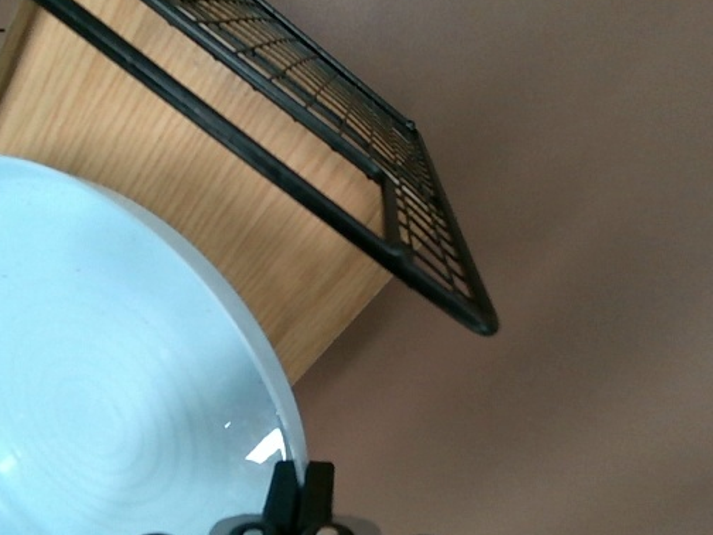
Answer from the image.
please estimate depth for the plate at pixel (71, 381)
Roughly 0.183 metres.
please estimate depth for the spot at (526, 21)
Roughly 0.319 metres.
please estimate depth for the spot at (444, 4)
Roughly 0.317 metres.
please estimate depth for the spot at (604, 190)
Roughly 0.355 metres.
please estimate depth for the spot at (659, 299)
Roughly 0.384 metres.
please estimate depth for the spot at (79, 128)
Roughly 0.186 metres.
